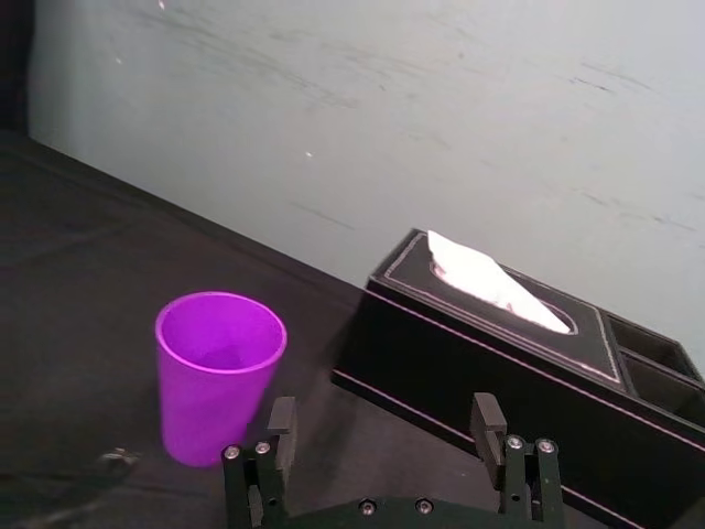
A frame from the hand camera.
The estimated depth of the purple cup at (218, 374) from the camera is 19 centimetres.
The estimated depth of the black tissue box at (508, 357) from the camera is 27 centimetres.
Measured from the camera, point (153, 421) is 25 centimetres away.
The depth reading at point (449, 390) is 29 centimetres.
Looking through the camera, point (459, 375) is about 29 centimetres away.
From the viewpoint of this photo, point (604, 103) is 54 centimetres away.
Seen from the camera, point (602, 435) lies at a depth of 26 centimetres.
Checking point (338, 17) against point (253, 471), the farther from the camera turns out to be point (338, 17).
